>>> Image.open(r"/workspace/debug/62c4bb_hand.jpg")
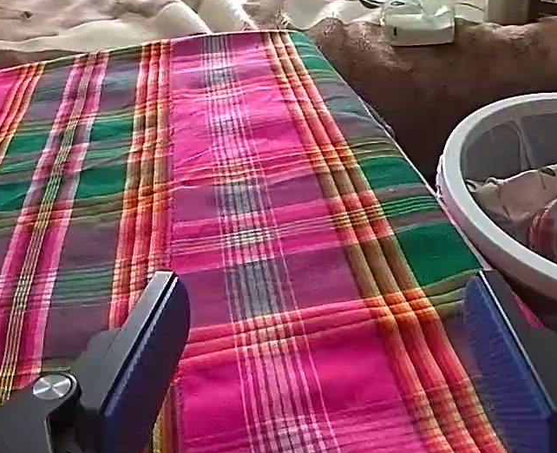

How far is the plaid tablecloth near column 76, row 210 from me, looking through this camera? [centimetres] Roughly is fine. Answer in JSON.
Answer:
{"value_cm": 33}
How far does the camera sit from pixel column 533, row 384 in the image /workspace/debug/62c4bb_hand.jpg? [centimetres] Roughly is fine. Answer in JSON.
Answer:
{"value_cm": 8}
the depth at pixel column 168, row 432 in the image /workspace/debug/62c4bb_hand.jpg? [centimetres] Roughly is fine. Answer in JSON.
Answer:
{"value_cm": 21}
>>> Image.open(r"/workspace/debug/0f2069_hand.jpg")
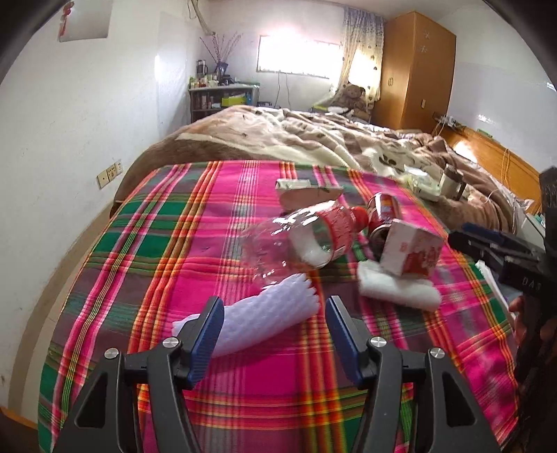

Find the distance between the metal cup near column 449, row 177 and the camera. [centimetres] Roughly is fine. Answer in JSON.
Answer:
{"value_cm": 59}
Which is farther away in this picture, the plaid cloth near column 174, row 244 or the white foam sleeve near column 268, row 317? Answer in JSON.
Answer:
{"value": "plaid cloth"}
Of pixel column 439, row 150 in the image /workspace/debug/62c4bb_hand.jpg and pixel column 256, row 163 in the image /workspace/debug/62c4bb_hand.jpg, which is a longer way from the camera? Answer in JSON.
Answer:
{"value": "pixel column 439, row 150 in the image /workspace/debug/62c4bb_hand.jpg"}
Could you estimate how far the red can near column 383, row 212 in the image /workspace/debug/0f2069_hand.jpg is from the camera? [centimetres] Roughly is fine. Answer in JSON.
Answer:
{"value_cm": 23}
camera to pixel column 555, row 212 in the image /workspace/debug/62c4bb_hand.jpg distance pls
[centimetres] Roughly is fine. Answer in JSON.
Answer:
{"value_cm": 29}
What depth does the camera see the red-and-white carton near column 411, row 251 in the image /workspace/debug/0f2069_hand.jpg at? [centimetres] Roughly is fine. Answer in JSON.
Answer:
{"value_cm": 18}
